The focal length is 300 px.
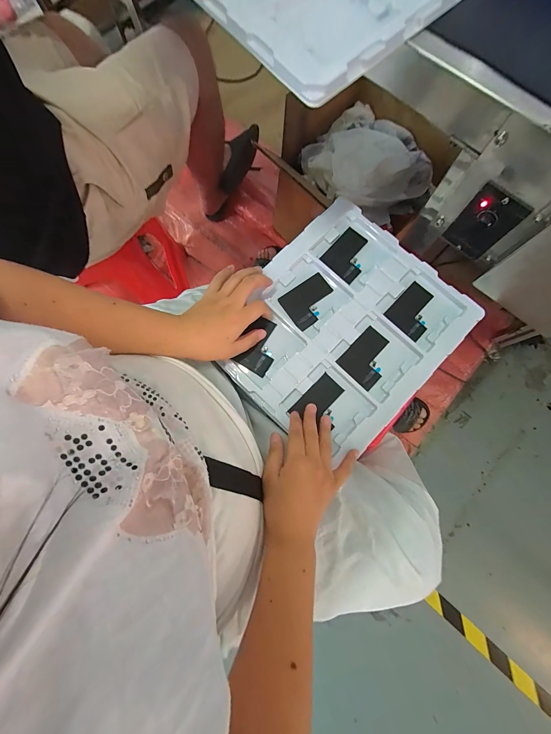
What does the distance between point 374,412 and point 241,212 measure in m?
0.94

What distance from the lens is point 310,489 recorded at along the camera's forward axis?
1.083 ft

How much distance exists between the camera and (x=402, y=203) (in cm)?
77.1

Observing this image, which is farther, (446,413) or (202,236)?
(202,236)

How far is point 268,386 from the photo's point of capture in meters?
0.42

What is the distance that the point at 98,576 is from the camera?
145 millimetres

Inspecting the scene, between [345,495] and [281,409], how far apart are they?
143 millimetres

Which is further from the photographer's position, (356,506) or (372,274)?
(372,274)

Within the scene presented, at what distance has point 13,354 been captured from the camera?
16.4cm

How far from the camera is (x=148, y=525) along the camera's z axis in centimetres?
17.7

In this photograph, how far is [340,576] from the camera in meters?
0.37

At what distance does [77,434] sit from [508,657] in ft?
4.16

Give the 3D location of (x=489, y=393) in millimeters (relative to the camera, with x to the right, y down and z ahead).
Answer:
(694, 86, 986)

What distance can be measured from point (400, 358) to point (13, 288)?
43.9 centimetres

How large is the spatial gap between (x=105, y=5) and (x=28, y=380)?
1.76 m

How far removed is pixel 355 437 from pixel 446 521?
748 mm

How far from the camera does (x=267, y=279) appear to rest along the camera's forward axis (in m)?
0.43

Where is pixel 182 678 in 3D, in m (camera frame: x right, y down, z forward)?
(-0.043, 0.143, 0.139)

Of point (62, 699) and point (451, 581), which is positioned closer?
point (62, 699)

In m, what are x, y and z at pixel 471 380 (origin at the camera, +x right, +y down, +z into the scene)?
(0.632, 0.045, 0.980)

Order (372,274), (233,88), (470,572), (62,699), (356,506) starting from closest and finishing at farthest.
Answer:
(62,699)
(356,506)
(372,274)
(470,572)
(233,88)

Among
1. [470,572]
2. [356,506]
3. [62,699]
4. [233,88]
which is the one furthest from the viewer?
[233,88]

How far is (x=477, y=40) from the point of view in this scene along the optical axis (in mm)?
334
